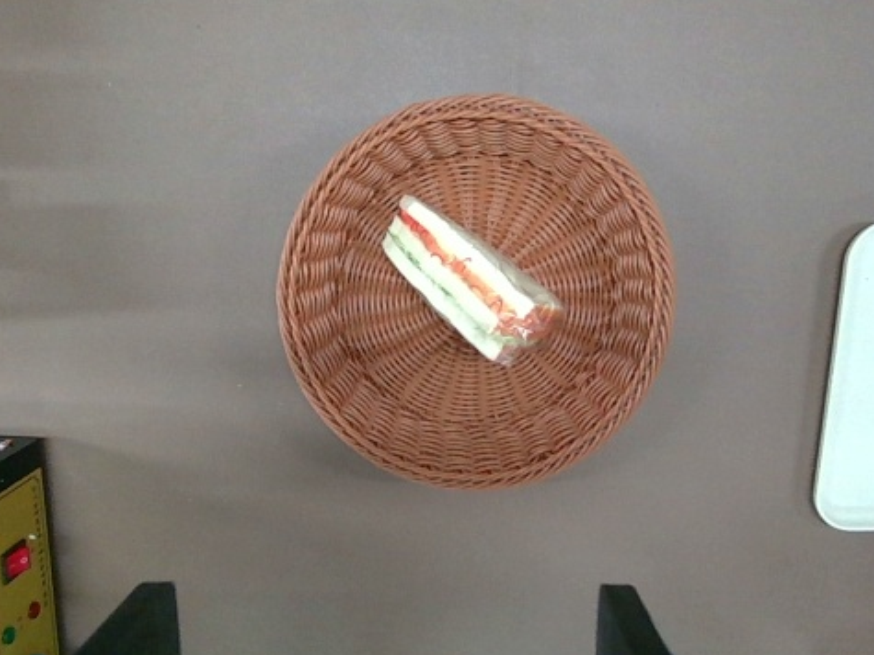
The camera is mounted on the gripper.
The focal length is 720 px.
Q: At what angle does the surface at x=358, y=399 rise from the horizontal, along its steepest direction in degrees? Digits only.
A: 55
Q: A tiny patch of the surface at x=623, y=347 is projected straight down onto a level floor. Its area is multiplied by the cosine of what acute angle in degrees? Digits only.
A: 60
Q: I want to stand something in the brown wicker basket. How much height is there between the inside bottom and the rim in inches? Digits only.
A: 1.9
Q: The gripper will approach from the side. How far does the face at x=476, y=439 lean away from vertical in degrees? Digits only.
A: 49
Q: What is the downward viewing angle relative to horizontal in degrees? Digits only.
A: 80
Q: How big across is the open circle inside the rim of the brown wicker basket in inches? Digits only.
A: 10.8
